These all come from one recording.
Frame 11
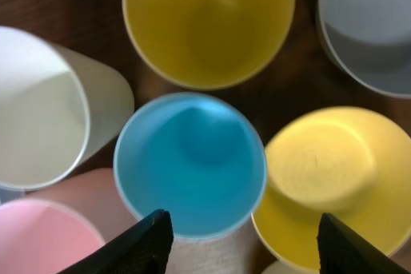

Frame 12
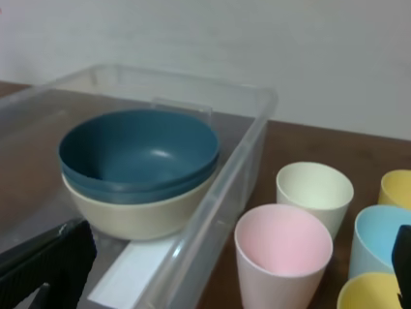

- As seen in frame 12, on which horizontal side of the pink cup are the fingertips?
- Left.
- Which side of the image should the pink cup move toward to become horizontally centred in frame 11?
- Right.
